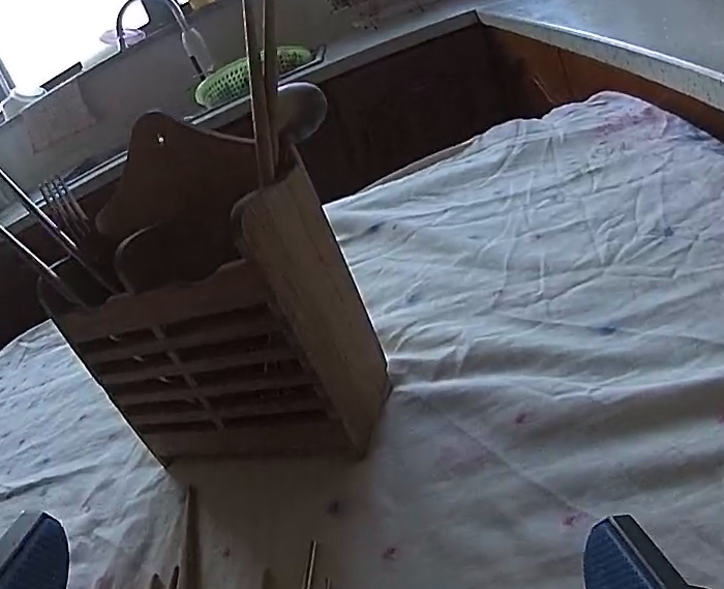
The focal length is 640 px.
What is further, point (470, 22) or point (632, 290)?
point (470, 22)

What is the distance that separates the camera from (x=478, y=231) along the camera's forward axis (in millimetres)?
462

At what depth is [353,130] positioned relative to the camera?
144.4 cm

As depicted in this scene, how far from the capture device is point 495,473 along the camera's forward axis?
267mm

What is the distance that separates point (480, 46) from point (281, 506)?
50.48 inches

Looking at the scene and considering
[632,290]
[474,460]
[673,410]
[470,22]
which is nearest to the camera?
[673,410]

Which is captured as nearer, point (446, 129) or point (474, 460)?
point (474, 460)

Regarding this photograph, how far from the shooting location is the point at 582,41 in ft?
2.29

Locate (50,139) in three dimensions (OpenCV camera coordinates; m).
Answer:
(-1.092, -0.566, 2.020)

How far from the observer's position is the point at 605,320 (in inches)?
12.74

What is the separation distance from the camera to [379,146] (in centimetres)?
146.3

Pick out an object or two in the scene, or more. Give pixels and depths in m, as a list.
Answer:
- slatted wooden utensil holder (227, 339): 0.286 m

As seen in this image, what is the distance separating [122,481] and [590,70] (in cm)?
70.6

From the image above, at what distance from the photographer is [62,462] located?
426 millimetres

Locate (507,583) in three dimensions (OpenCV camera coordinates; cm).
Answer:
(5.6, 10.6, 21.6)

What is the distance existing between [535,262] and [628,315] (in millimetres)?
91

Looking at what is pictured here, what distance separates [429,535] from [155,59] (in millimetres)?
1996

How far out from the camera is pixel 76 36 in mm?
2074
